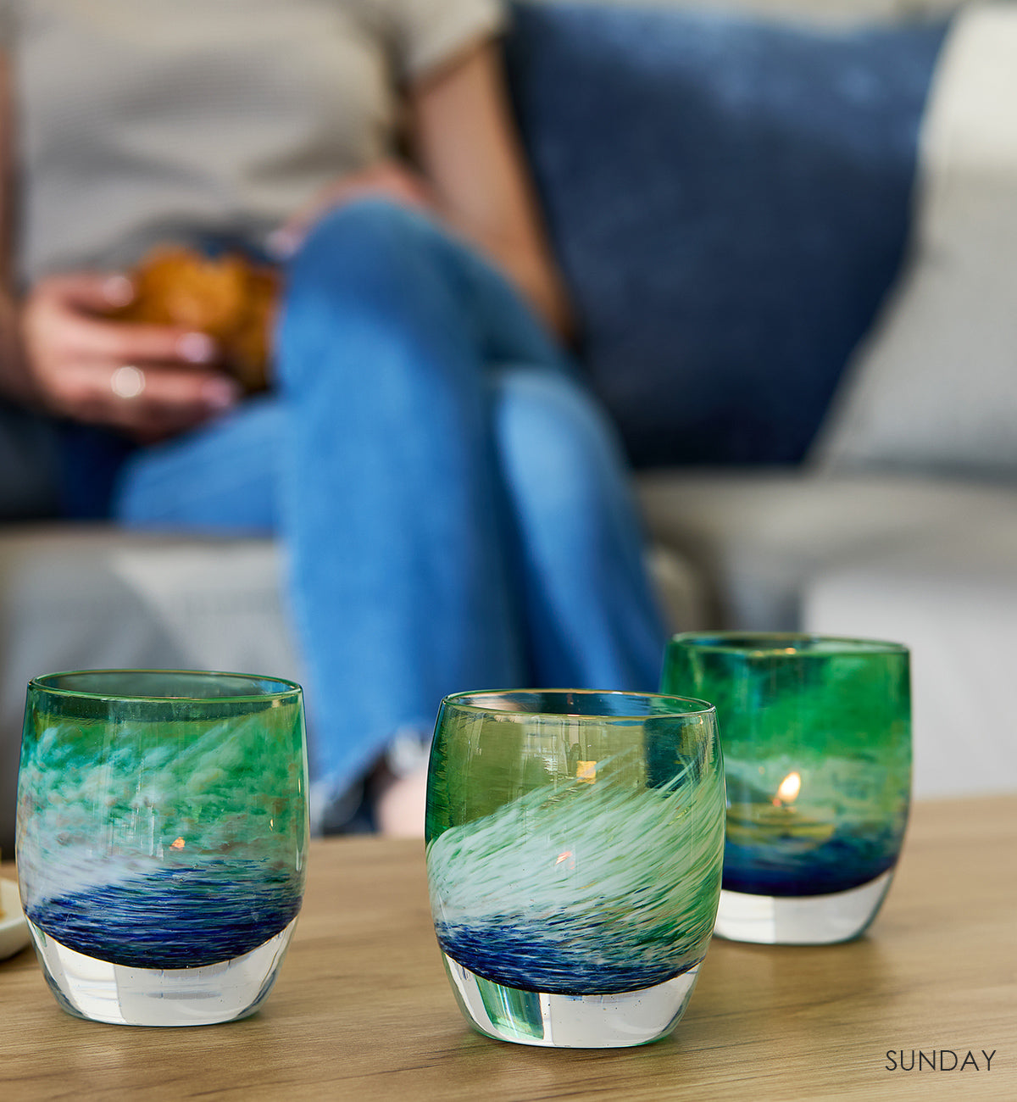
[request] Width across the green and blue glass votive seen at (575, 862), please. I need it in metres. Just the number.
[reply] 0.078
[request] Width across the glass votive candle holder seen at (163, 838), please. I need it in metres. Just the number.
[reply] 0.077
